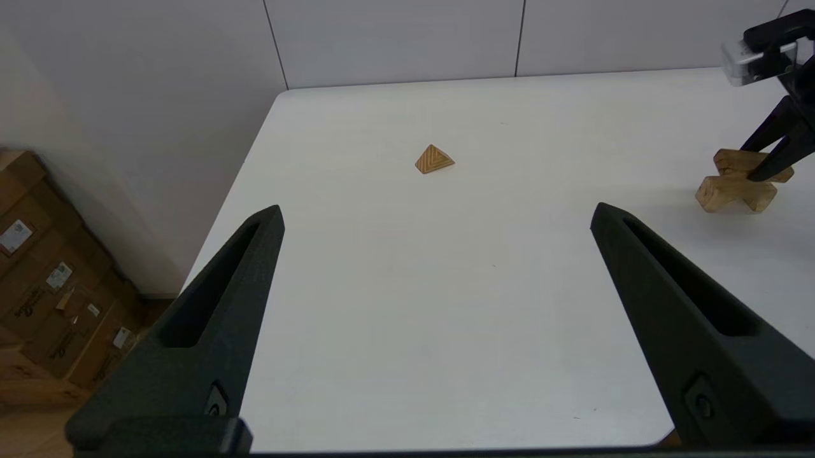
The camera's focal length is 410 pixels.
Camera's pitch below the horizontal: 44°
